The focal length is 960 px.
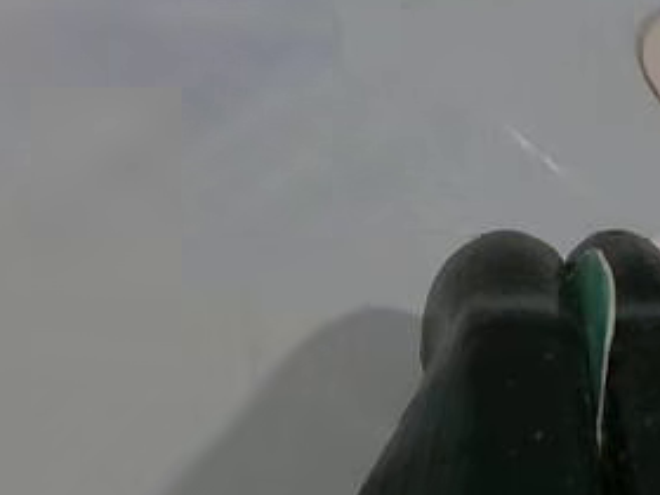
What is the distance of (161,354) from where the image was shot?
0.106 meters

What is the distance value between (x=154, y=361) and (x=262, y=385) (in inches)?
0.46

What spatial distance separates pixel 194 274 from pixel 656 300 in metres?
0.057

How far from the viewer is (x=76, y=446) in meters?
0.099

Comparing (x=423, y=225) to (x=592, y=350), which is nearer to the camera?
(x=592, y=350)

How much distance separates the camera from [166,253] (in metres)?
0.115

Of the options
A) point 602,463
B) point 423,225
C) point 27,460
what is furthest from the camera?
point 423,225

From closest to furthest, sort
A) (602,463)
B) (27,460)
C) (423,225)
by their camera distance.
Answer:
(602,463), (27,460), (423,225)

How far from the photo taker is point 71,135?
0.406ft

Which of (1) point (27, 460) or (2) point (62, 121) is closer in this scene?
(1) point (27, 460)

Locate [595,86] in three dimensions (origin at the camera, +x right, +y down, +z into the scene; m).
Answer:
(0.043, -0.026, 0.151)

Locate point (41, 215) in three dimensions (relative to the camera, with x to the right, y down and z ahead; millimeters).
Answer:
(-32, -4, 116)

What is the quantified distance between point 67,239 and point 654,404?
72 millimetres

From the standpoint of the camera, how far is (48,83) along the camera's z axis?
0.423 feet

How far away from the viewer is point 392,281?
0.385ft

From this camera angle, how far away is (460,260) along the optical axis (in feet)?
0.339

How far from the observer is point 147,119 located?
128 mm

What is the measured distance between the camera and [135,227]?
0.117m

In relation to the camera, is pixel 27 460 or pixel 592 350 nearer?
pixel 592 350

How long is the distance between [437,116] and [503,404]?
79 mm

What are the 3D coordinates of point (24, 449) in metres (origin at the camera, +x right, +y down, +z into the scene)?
(-0.029, 0.019, 0.098)
